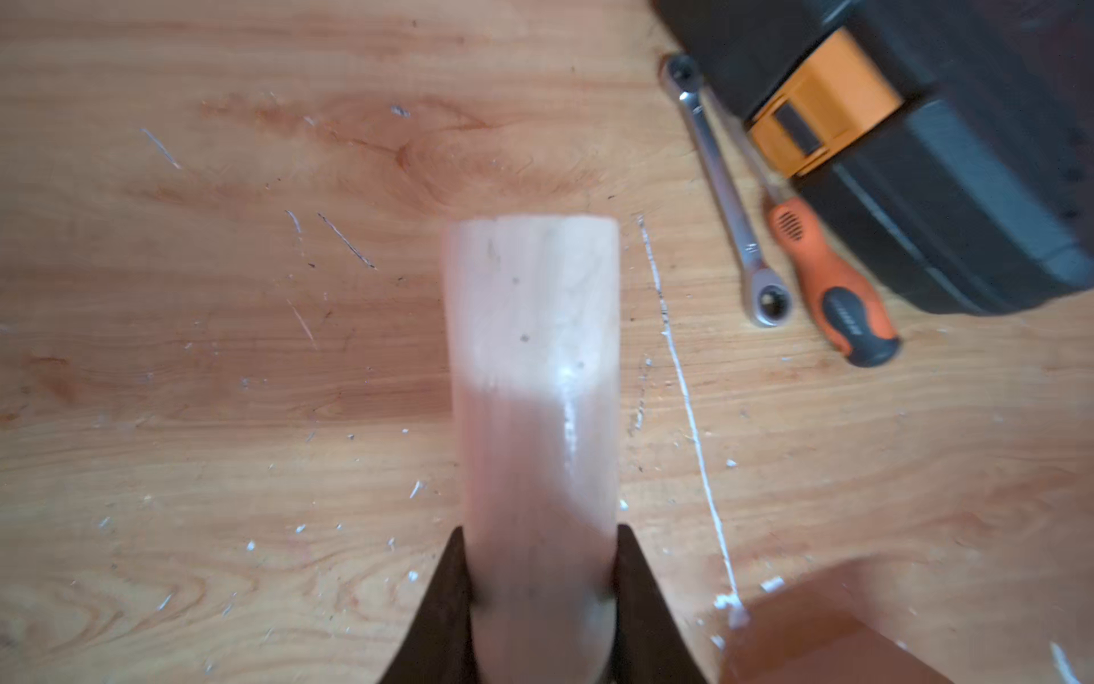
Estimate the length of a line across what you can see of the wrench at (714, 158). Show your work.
Actual span ≈ 14.2 cm
Edge pixels: (675, 54), (777, 325)
Span in pixels = √((777 - 675)² + (325 - 54)²) = 290 px
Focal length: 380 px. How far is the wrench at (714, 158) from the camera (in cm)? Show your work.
Depth = focal length × actual span / span in pixels = 380 × 14.2 / 290 = 18.6 cm
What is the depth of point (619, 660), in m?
0.073
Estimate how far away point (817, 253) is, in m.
0.184
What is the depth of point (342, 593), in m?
0.153
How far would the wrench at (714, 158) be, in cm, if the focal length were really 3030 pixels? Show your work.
Depth = focal length × actual span / span in pixels = 3030 × 14.2 / 290 = 148.4 cm
